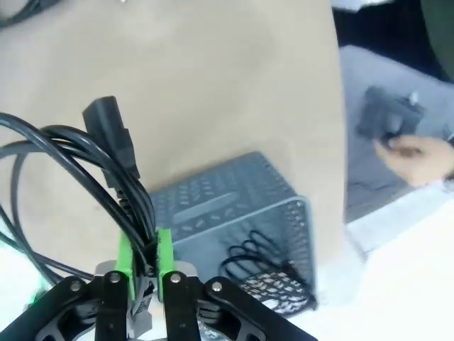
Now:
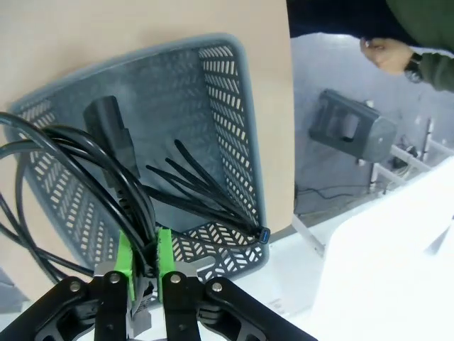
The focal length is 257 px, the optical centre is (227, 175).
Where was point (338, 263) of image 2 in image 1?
[381, 269]
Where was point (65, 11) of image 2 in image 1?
[141, 128]
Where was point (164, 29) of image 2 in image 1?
[241, 139]
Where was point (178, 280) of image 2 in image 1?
on the gripper
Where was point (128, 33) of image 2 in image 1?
[208, 146]
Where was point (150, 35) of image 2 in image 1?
[229, 146]
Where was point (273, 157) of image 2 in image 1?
[331, 215]
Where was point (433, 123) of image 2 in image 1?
out of view
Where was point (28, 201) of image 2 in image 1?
hidden
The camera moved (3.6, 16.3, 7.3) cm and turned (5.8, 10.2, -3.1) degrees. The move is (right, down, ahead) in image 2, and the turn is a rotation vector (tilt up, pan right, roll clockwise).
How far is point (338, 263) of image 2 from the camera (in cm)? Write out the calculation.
Same point in image 1: (381, 269)
Lens distortion: too large to triangulate
Depth ~ 74.4 cm
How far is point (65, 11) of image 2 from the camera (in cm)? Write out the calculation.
Same point in image 1: (141, 128)
Lens distortion: too large to triangulate
Depth ~ 22.2 cm
